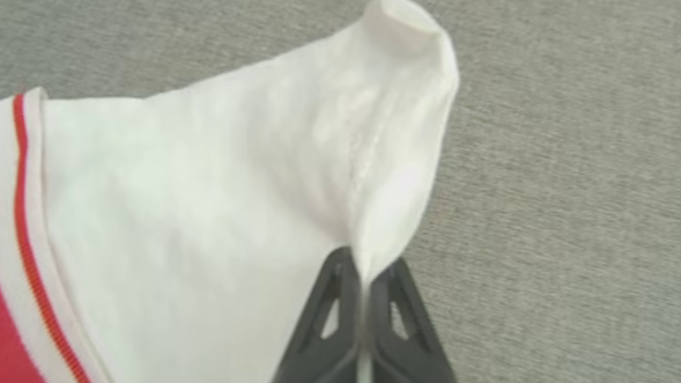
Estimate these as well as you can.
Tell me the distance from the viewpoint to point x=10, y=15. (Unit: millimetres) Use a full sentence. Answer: The camera is separated from point x=10, y=15 by 205 millimetres.
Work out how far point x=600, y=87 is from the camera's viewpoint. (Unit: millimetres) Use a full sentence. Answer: The depth of point x=600, y=87 is 204 millimetres.
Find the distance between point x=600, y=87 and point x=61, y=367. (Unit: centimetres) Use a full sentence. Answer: The Euclidean distance from point x=600, y=87 to point x=61, y=367 measures 19.2 centimetres.
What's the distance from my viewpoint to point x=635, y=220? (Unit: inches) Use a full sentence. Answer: Looking through the camera, point x=635, y=220 is about 7.3 inches away.
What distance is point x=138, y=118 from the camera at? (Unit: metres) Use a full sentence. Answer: In camera coordinates, point x=138, y=118 has a depth of 0.149 metres.
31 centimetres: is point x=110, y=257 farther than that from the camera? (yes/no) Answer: No.
